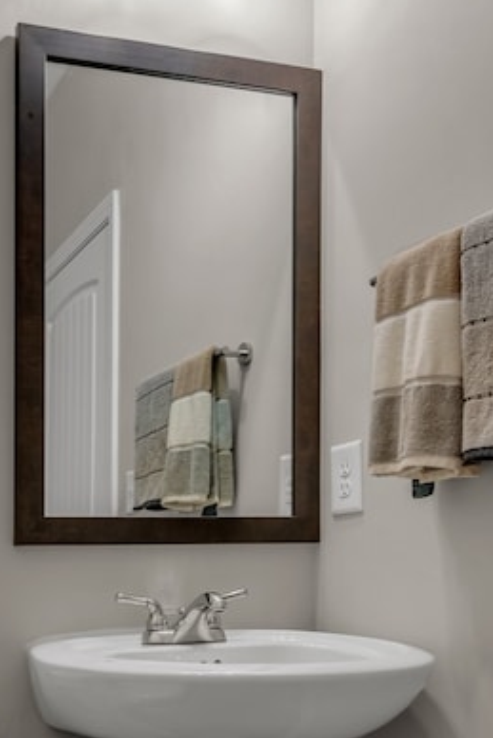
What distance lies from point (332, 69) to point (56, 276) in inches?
27.0

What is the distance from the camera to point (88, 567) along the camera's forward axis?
1808mm

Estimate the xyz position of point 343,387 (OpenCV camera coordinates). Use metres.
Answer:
(0.18, 0.04, 2.01)

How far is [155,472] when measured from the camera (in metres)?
1.87

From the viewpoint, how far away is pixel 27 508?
1.75m

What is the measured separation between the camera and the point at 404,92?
6.27 ft

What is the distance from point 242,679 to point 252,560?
589 millimetres

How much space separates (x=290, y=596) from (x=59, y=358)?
63cm

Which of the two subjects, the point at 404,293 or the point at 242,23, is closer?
the point at 404,293

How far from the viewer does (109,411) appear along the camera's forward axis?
1849 millimetres

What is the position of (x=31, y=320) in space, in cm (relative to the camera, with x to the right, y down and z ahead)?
(-37, -8, 180)

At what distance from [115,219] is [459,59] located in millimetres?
602

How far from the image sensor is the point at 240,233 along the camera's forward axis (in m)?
2.05

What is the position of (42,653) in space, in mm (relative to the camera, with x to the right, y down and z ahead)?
(-323, 452, 1609)

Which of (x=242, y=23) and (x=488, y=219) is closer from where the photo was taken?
(x=488, y=219)

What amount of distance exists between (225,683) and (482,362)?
0.56 m

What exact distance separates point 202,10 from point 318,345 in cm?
65

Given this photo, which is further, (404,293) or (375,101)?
(375,101)

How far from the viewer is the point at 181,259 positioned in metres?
1.97

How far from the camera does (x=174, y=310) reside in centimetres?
193

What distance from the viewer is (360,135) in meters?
2.02
